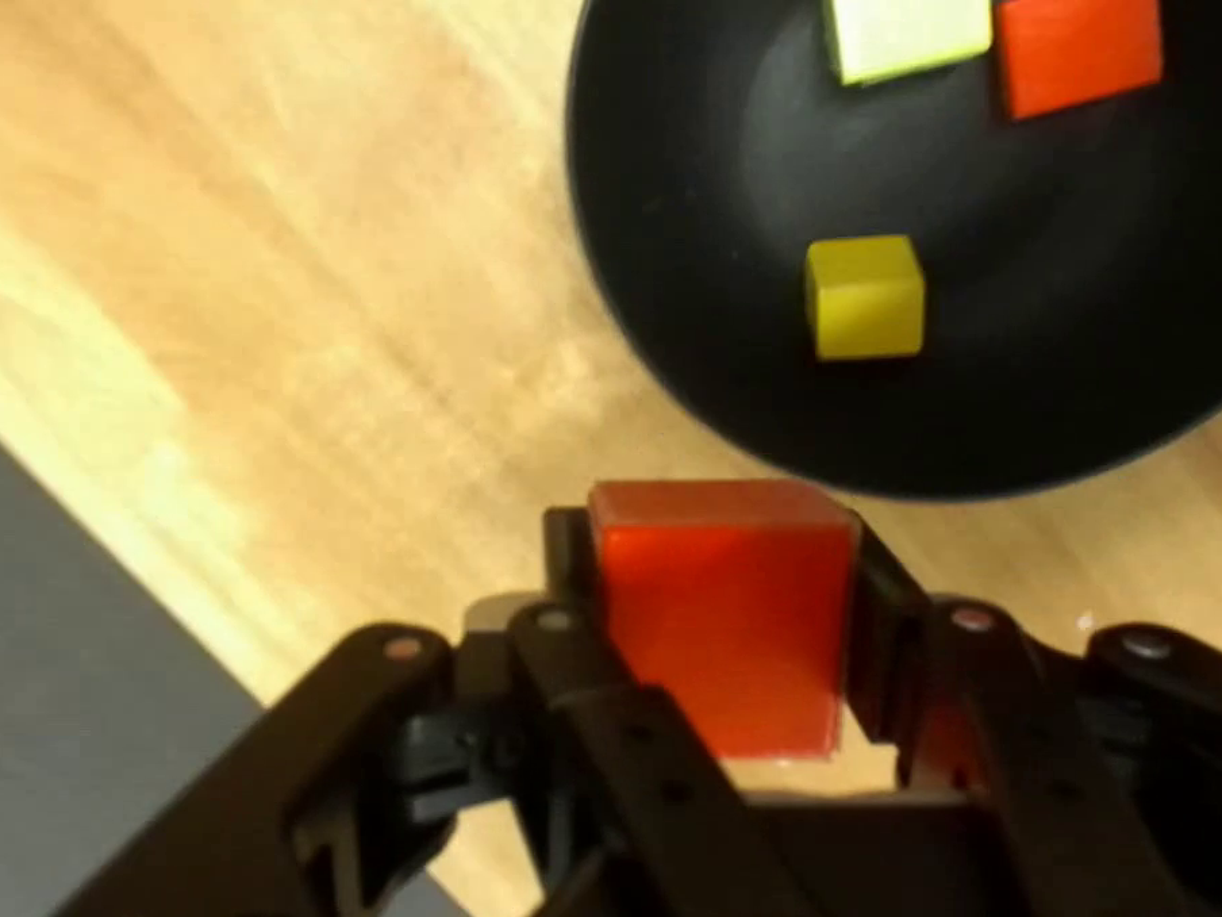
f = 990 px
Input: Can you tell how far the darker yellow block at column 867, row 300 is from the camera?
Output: About 10.5 inches from the camera.
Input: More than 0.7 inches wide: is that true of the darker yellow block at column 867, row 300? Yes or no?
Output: Yes.
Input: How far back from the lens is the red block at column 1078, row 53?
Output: 9.5 inches.
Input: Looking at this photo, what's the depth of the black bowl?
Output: Approximately 10.8 inches.
